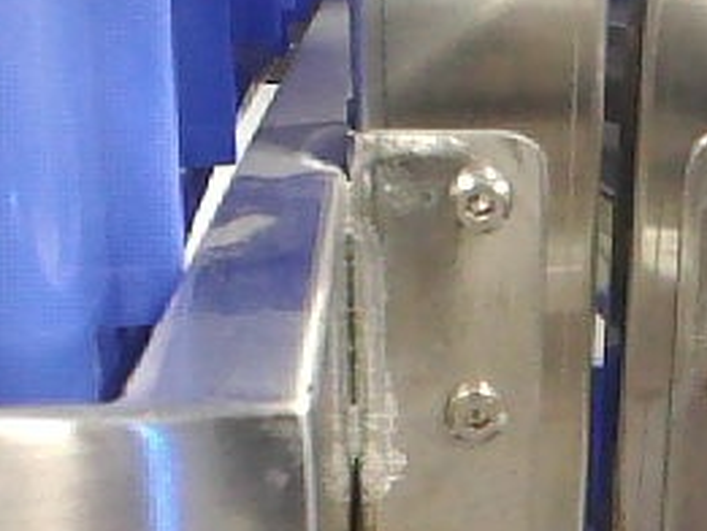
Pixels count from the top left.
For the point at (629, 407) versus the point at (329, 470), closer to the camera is the point at (329, 470).
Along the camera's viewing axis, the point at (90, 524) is 15.8 cm out.
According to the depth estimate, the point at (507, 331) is 28.2 cm from the camera.
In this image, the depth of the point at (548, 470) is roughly 29.6 cm.
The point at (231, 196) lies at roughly 24.5 cm from the camera.
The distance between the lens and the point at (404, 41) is 25.7 cm.
